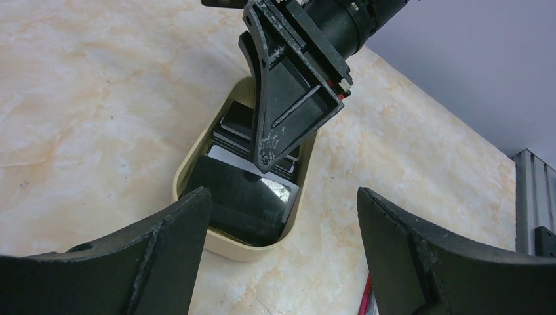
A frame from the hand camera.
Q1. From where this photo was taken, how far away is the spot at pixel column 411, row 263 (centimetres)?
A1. 8.5 cm

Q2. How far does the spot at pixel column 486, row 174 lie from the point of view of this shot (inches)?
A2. 18.1 in

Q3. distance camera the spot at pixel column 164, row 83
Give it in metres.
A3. 0.313 m

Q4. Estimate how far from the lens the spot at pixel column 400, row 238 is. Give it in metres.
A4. 0.093 m

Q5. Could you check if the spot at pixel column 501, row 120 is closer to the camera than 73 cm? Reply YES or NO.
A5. YES

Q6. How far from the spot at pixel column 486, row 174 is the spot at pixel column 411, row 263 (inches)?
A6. 18.8 in

